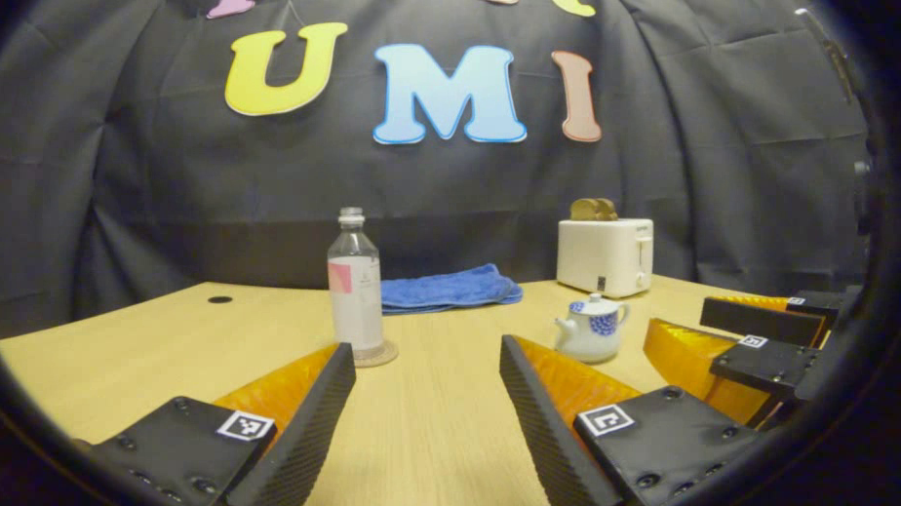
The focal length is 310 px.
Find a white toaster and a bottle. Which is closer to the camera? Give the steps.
White toaster: at (601, 245), depth ~ 53.6 cm
Bottle: at (354, 253), depth ~ 35.0 cm
Comparison: 35.0 < 53.6
Closer: bottle
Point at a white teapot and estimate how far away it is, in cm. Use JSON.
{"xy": [588, 340], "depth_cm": 28.1}
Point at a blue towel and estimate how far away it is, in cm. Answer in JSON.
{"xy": [432, 293], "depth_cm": 57.6}
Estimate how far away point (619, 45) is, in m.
0.77
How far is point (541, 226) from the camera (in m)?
0.72
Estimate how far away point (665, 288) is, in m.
0.49
